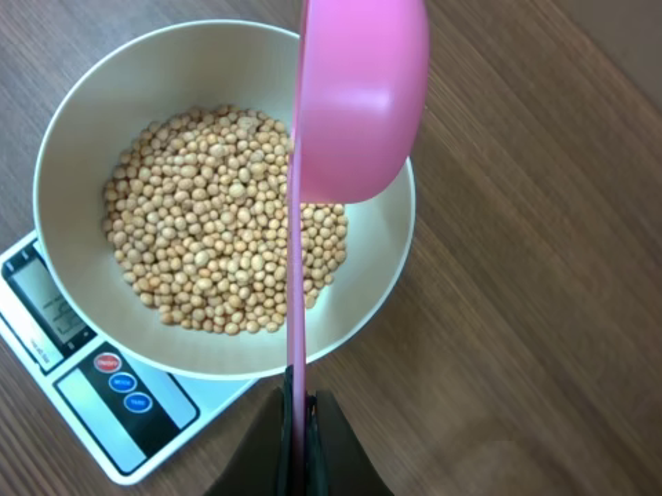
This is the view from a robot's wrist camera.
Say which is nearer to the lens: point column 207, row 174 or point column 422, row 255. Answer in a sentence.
That would be point column 207, row 174.
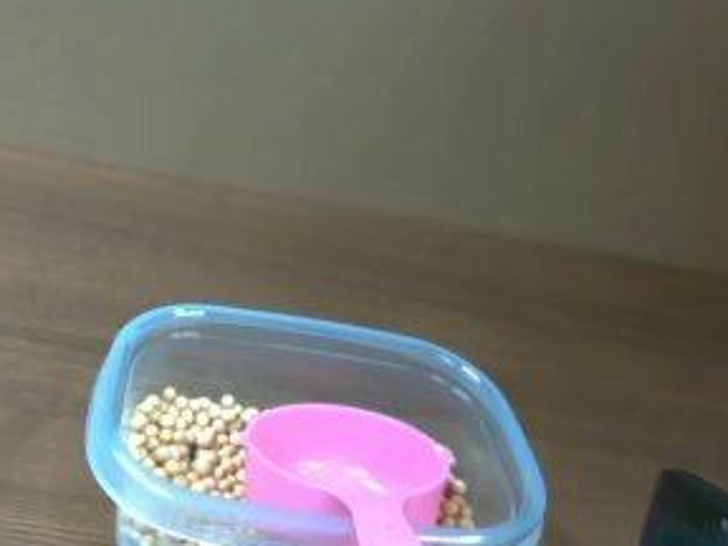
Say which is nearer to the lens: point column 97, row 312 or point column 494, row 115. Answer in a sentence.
That would be point column 97, row 312.
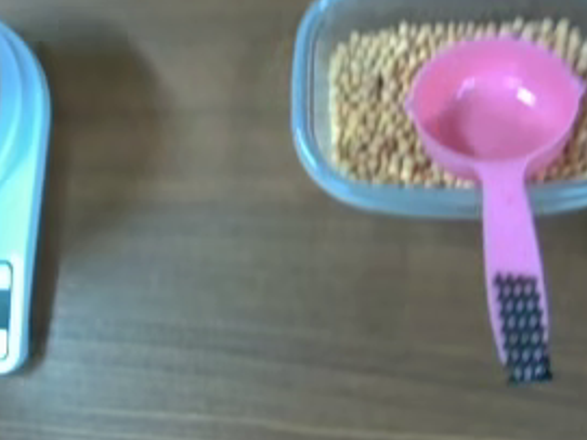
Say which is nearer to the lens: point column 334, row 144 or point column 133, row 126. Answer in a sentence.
That would be point column 334, row 144.
